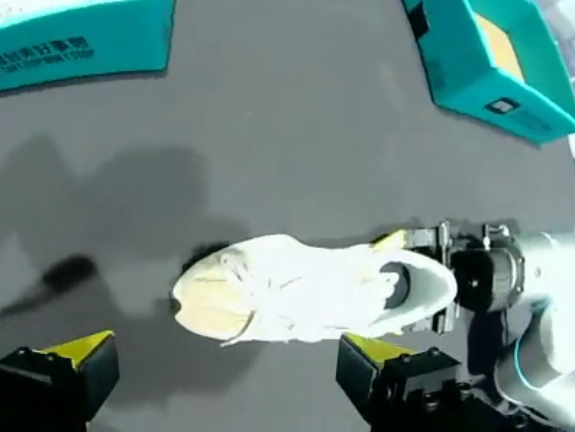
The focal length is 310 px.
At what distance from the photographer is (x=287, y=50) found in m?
0.375

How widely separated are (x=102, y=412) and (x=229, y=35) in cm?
52.8

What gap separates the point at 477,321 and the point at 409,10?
543 millimetres

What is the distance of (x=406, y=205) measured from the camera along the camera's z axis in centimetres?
40.0

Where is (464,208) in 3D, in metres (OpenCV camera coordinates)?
(0.282, -0.015, 0.429)

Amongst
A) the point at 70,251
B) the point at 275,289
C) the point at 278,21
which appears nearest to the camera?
the point at 275,289

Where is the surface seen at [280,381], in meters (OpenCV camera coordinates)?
(-0.003, 0.205, 0.341)

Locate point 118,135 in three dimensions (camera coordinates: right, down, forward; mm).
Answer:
(-197, -98, 315)

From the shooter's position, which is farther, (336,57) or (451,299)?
(336,57)

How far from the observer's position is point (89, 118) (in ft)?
1.004

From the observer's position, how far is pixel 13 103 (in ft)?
0.905

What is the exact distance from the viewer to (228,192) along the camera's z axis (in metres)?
0.343

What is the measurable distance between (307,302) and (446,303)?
0.486ft

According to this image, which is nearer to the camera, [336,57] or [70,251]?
[70,251]

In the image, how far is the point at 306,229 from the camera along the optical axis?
36.2cm

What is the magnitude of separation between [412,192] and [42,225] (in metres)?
0.484

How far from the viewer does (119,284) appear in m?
0.304

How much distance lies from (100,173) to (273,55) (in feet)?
0.870

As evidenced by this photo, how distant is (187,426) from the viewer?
307 millimetres

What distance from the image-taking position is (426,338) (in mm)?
397

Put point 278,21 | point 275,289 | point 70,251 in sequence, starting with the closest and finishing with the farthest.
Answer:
point 275,289 < point 70,251 < point 278,21

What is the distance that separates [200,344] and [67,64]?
0.378 metres
